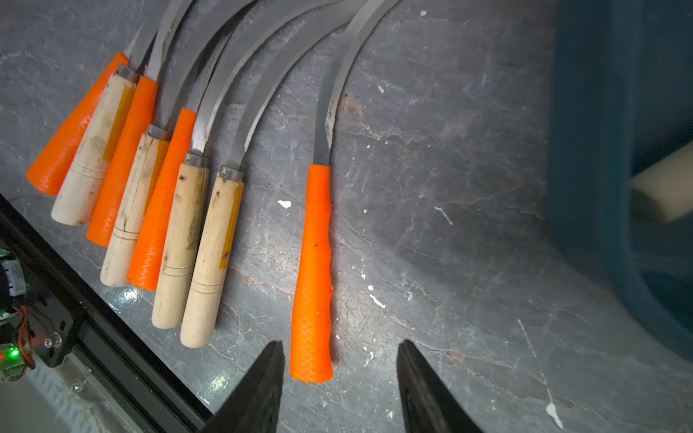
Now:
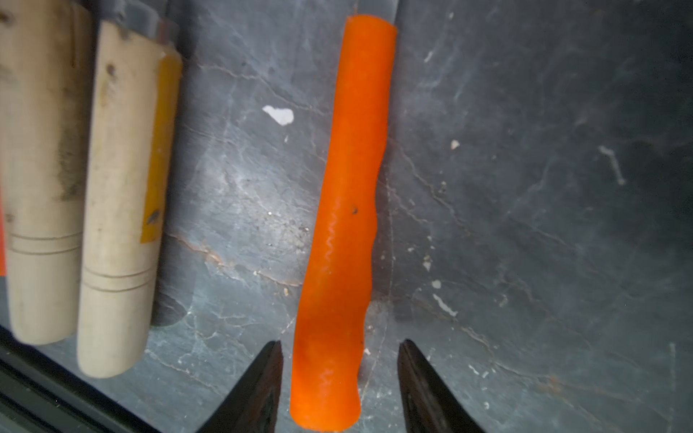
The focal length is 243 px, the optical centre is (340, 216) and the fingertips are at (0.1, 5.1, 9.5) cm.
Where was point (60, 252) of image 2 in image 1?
[181, 275]
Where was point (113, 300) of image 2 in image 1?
[203, 298]
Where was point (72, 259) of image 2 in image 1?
[185, 280]
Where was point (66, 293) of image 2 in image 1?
[180, 299]
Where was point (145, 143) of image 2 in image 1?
[227, 221]
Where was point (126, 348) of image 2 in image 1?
[205, 328]
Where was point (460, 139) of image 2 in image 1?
[367, 208]
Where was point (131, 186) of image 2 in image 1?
[219, 240]
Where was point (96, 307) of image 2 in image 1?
[195, 302]
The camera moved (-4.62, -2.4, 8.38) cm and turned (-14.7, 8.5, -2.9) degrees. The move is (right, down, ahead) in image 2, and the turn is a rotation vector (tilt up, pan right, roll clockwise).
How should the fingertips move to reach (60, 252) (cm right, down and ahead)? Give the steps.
Match in image 1: (181, 275)
Lens distortion: small
Corrected for the turn = (181, 275) rotated by (14.7, -8.5, 2.9) degrees = (127, 205)
Shift in x = 127 - 60 = 67 px
Pixels from centre = 127 - 340 = -213 px
Depth = (focal length · move right - pixels from centre · move ahead) / shift = (243 · (-4.62) - (-213) · 8.38) / 67 = (-1122.66 - (-1784.94)) / 67 = 662.28 / 67 = 9.9 cm
Right of the camera = (x - centre x) · depth / focal length = (60 - 340) · 9.9 / 243 = -11.4 cm
Down from the camera = (y - centre y) · depth / focal length = (252 - 216) · 9.9 / 243 = 1.5 cm
Offset = (right, down, depth) - fingertips = (-11.4, 1.5, 9.9) - (0.1, 5.1, 9.5) = (-11.5, -3.6, 0.4) cm
Would the fingertips close on that exact spot? no
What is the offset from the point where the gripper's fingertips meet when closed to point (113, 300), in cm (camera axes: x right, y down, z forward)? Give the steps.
Match in image 1: (203, 298)
Lens distortion: small
Corrected for the turn = (203, 298) rotated by (14.7, -8.5, 2.9) degrees = (157, 229)
Shift in y = 229 - 300 = -71 px
Pixels from centre = 229 - 216 = 13 px
Depth = (focal length · move down - pixels from centre · move ahead) / shift = (243 · (-2.4) - 13 · 8.38) / (-71) = (-583.2 - 108.94) / (-71) = -692.14 / (-71) = 9.7 cm
Right of the camera ≈ -9.1 cm
Down from the camera ≈ 3.2 cm
Offset = (right, down, depth) - fingertips = (-9.1, 3.2, 9.7) - (0.1, 5.1, 9.5) = (-9.2, -1.9, 0.2) cm
Would the fingertips close on that exact spot? no
